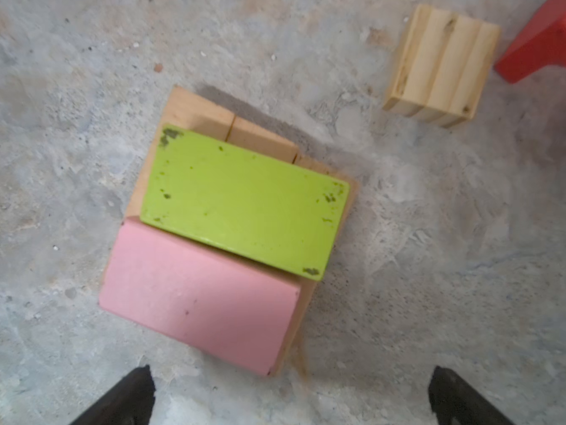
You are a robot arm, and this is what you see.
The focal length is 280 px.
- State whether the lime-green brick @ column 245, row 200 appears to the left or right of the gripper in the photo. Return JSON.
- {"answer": "left"}
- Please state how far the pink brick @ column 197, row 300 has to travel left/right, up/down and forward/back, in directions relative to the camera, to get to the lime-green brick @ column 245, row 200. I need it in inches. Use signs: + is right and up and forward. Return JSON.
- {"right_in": 0.6, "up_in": 1.2, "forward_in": -0.1}
